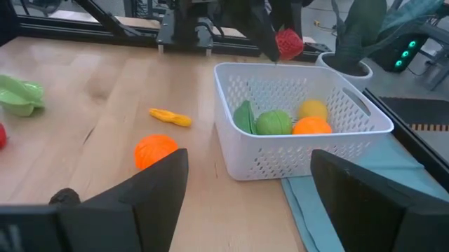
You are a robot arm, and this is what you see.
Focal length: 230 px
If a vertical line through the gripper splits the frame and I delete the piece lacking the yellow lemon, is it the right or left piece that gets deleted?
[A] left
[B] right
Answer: A
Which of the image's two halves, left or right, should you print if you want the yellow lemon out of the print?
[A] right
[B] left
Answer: B
